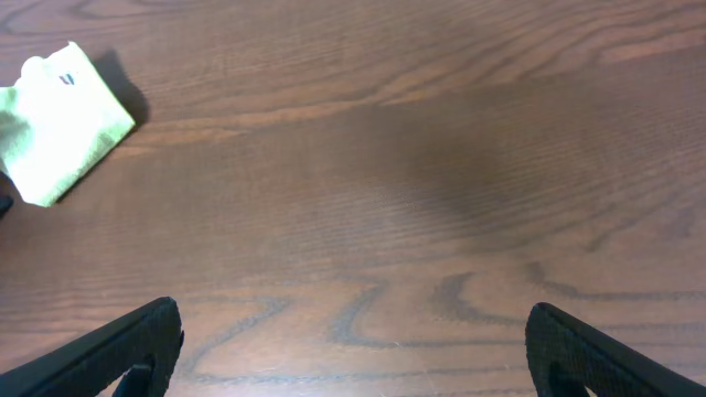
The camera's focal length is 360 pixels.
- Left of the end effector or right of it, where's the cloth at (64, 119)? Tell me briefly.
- Looks like left.
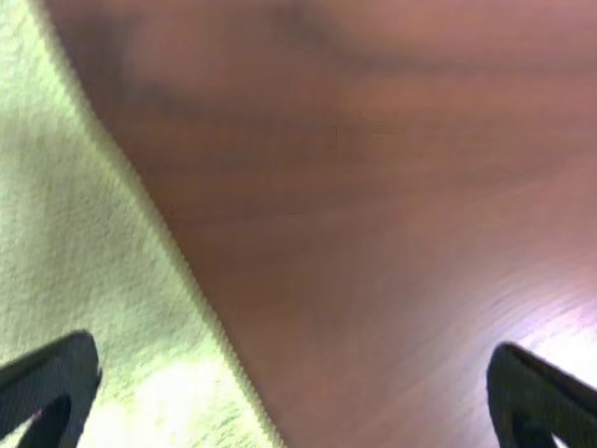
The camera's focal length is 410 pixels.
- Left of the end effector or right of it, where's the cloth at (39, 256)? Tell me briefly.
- Looks like left.
